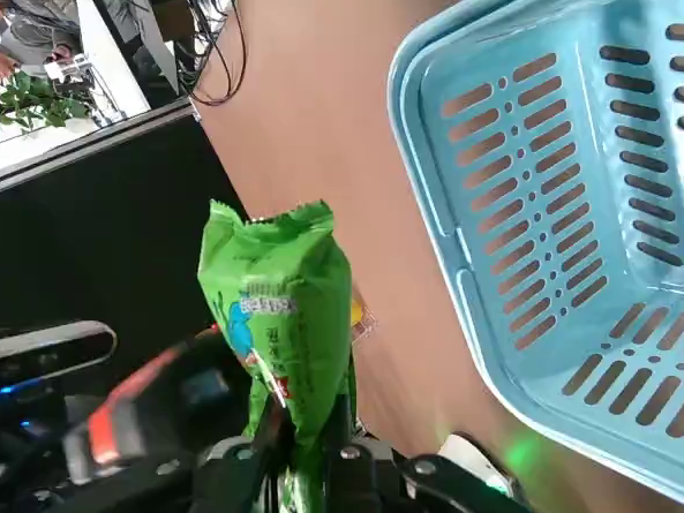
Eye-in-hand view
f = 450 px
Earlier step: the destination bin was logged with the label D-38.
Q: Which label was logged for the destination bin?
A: D-38
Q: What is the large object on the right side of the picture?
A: It is a blue plastic basket.
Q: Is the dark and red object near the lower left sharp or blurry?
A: It looks blurry.
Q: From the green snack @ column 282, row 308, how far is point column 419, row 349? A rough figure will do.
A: around 799 millimetres
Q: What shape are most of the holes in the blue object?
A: Most of them are elongated slots with rounded ends.
